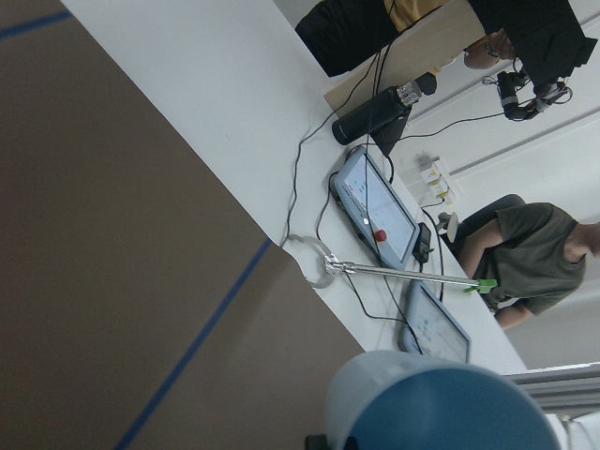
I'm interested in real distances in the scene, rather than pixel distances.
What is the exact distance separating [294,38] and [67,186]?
840mm

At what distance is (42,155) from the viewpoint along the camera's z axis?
450mm

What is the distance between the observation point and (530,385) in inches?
24.16

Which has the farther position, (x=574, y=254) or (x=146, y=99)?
(x=574, y=254)

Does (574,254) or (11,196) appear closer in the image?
(11,196)

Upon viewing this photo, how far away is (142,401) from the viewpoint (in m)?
0.44

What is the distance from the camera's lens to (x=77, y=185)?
1.530 feet

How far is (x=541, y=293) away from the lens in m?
1.84

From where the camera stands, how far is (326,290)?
34.77 inches

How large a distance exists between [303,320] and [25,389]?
36.7 centimetres

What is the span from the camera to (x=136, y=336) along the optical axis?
459 millimetres

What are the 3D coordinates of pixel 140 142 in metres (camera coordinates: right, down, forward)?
(-0.199, -0.105, 0.543)

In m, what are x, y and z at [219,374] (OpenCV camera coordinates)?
(-0.096, 0.175, 0.518)

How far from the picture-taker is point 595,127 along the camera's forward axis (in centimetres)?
215.7

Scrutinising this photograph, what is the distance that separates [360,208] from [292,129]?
0.24 m

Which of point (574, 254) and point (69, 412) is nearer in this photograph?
point (69, 412)

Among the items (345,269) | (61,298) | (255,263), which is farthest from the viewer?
(345,269)

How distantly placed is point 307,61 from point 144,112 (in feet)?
2.22

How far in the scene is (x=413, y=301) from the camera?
107.1 centimetres

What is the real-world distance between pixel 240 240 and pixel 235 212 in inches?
1.66

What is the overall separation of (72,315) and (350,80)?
2.845ft

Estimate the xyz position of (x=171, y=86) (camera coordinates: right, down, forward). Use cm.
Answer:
(-22.4, -24.4, 75.5)

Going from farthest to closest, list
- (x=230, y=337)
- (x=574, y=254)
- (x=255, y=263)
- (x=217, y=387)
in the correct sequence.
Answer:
(x=574, y=254)
(x=255, y=263)
(x=230, y=337)
(x=217, y=387)
